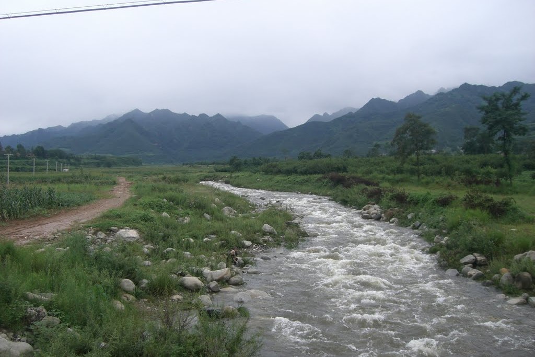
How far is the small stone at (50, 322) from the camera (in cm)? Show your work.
Edge pixels: (40, 320), (59, 323)
Actual span ≈ 33.5 cm
Span in pixels = √((59 - 40)² + (323 - 320)²) = 19 px
Focal length ≈ 330 px
Depth = focal length · actual span / span in pixels = 330 · 33.5 / 19 = 581.8 cm
